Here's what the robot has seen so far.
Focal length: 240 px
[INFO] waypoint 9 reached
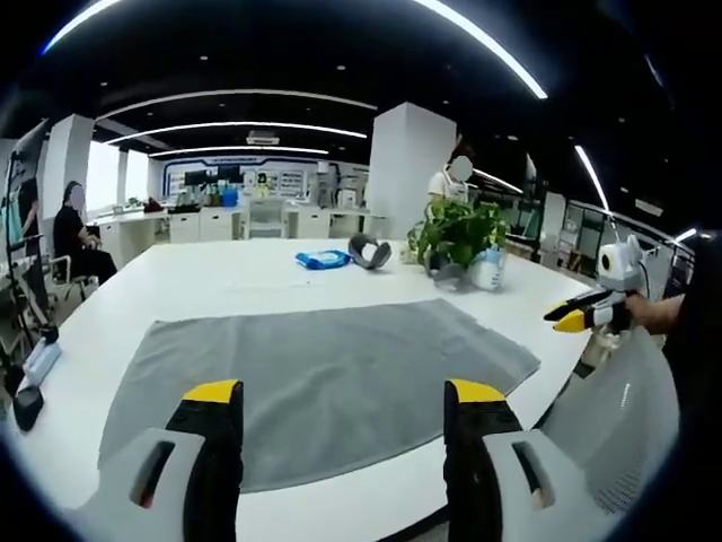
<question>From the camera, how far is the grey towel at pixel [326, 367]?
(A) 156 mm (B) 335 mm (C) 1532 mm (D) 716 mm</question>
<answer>(B) 335 mm</answer>
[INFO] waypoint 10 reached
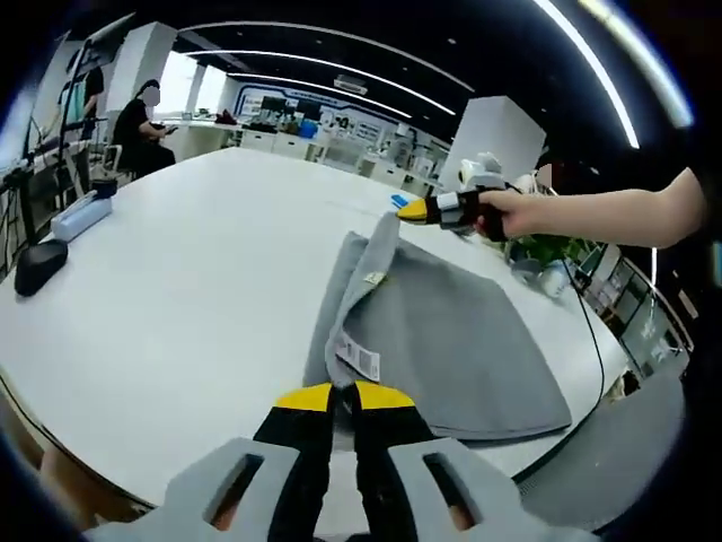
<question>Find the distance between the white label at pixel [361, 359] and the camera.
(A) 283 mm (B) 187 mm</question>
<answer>(B) 187 mm</answer>
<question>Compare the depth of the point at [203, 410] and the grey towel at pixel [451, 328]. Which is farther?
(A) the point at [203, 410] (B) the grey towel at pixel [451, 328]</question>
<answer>(B) the grey towel at pixel [451, 328]</answer>
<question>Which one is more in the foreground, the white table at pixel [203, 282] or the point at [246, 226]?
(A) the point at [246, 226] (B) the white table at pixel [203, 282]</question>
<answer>(B) the white table at pixel [203, 282]</answer>
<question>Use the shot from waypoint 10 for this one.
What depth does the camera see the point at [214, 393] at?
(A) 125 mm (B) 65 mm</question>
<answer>(A) 125 mm</answer>
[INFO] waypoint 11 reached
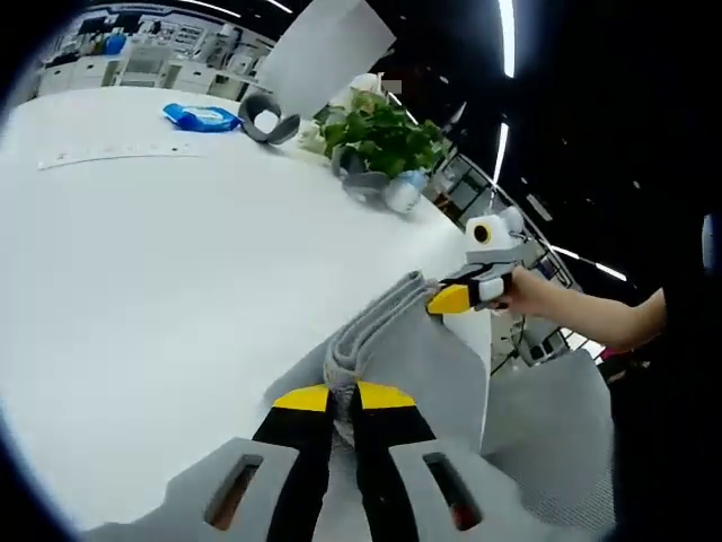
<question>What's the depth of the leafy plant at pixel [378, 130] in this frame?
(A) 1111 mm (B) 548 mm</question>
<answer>(B) 548 mm</answer>
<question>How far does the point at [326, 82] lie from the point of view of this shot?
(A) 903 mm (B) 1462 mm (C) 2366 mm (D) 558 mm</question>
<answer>(C) 2366 mm</answer>
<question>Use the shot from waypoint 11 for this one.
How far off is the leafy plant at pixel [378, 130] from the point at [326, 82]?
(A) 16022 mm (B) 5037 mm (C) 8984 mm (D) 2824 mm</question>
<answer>(D) 2824 mm</answer>
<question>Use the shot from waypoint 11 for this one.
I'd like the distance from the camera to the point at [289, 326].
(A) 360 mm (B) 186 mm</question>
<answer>(B) 186 mm</answer>
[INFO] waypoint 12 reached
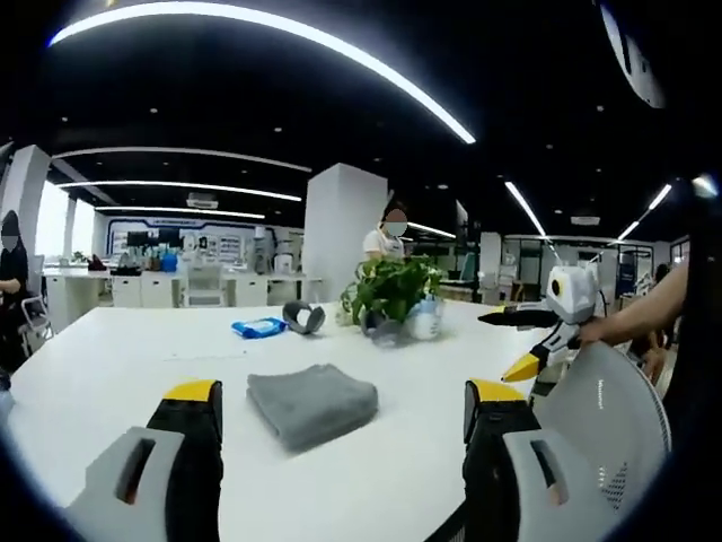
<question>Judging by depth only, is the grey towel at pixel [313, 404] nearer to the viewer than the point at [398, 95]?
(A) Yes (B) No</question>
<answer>(A) Yes</answer>
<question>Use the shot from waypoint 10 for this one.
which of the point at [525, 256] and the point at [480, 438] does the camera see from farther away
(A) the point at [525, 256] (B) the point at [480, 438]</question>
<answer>(A) the point at [525, 256]</answer>
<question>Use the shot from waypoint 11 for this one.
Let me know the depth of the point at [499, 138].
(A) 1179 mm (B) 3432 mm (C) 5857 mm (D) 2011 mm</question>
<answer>(B) 3432 mm</answer>
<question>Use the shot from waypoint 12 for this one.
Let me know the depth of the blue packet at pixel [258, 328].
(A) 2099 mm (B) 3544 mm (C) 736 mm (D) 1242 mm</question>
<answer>(C) 736 mm</answer>
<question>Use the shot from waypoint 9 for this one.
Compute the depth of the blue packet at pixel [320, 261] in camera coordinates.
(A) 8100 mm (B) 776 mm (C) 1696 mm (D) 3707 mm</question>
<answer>(B) 776 mm</answer>
